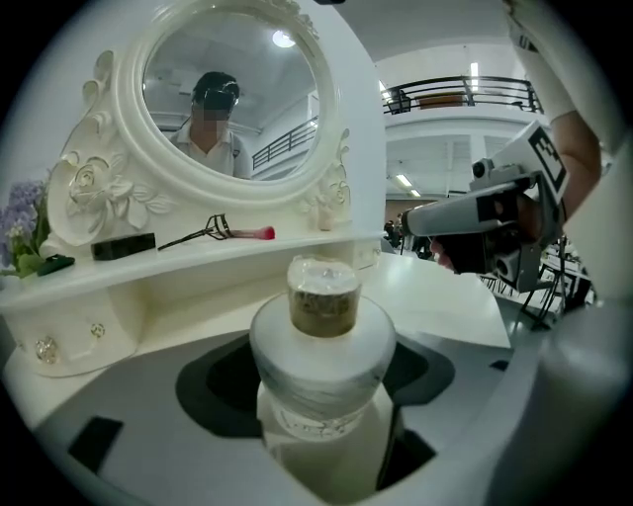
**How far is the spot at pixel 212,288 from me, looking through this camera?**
206 mm

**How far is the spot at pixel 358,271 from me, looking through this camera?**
348 mm

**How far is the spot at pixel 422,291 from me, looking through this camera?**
241 mm

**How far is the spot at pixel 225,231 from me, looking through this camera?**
189 mm

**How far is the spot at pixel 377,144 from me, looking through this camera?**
639 mm

